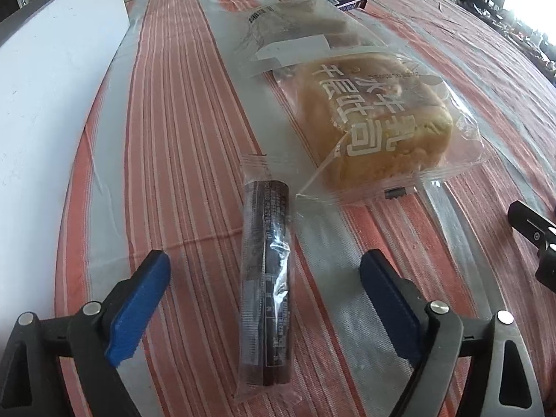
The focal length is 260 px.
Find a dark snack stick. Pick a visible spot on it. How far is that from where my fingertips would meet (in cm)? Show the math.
Where the fingertips would meet: pixel (262, 250), depth: about 13.1 cm
Dark snack stick: pixel (266, 285), depth: about 9.6 cm
Ahead = object depth - fingertip depth = 9.6 - 13.1 = -3.5 cm
Right of the fingertips: about 0.2 cm
Down from the fingertips: about 0.6 cm
Distance = sqrt(ahead^2 + right^2 + down^2) = sqrt((-3.5)^2 + 0.2^2 + 0.6^2) = 3.6 cm
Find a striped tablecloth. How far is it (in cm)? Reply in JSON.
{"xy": [175, 127], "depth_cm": 16.3}
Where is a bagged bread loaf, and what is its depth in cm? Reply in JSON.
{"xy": [375, 118], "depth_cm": 9.9}
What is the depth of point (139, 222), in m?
0.126
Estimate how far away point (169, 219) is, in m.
0.127
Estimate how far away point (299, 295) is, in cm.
10.7
